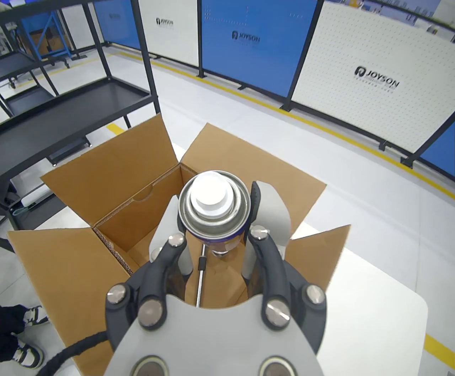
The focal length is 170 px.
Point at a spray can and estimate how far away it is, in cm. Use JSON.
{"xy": [215, 201], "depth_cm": 8.4}
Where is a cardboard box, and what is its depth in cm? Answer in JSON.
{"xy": [122, 186], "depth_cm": 33.7}
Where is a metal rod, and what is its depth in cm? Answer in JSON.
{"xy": [201, 282], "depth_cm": 40.0}
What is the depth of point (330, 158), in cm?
164.5
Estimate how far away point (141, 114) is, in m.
1.89
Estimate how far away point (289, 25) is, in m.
1.61
